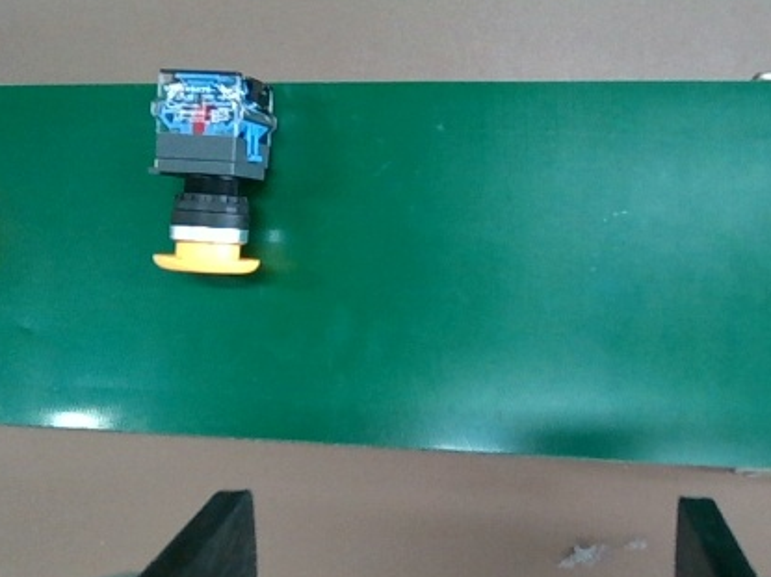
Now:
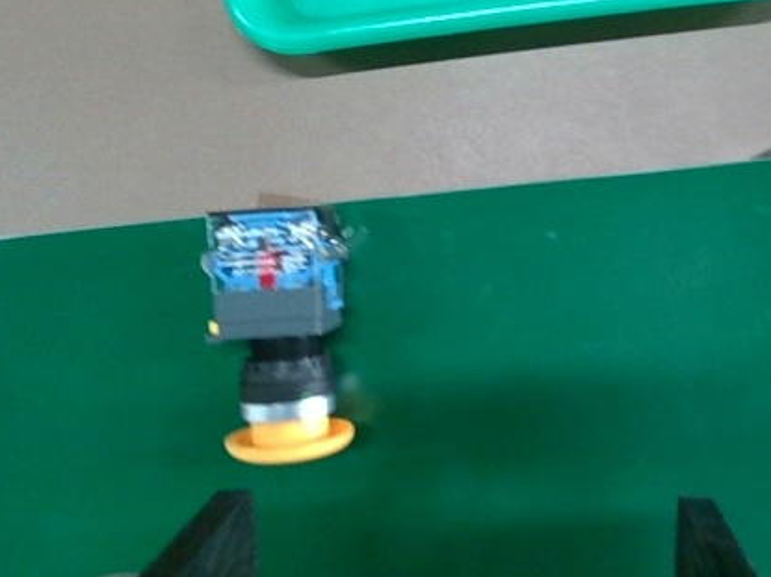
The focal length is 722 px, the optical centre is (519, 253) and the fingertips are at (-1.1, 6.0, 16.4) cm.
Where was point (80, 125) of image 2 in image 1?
[187, 17]
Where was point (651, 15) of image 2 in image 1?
out of view
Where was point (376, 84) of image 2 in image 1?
[435, 5]
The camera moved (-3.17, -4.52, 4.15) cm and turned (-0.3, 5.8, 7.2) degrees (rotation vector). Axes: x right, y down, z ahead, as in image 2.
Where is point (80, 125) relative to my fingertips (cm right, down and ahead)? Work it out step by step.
In image 1: (187, 17)
Lens distortion: small
With the camera's turn undone = (187, 17) rotated by (0.3, -5.8, -7.2) degrees = (64, 50)
Shift in y = 50 − 125 = -75 px
Pixels from centre = 50 − 253 = -203 px
Depth = (focal length × move down − pixels from centre × move ahead) / shift = (722 × (-4.52) − (-203) × 4.15) / (-75) = (-3263.44 − (-842.45)) / (-75) = -2420.99 / (-75) = 32.3 cm
Right of the camera ≈ -19.9 cm
Down from the camera ≈ -5.8 cm
From the fingertips = (right, down, depth) − fingertips = (-19.9, -5.8, 32.3) − (-1.1, 6.0, 16.4) = (-18.8, -11.8, 15.9) cm
Is that point where the fingertips would close? no
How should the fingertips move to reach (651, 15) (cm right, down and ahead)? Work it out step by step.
In image 1: out of view, so can't triangulate
Estimated depth ≈ 31.3 cm
Right of the camera = (x − centre x) × depth / focal length = (651 − 519) × 31.3 / 722 = 5.7 cm
Down from the camera = (y − centre y) × depth / focal length = (15 − 253) × 31.3 / 722 = -10.3 cm
From the fingertips = (right, down, depth) − fingertips = (5.7, -10.3, 31.3) − (-1.1, 6.0, 16.4) = (6.8, -16.3, 14.9) cm
Is that point where the fingertips would close? no
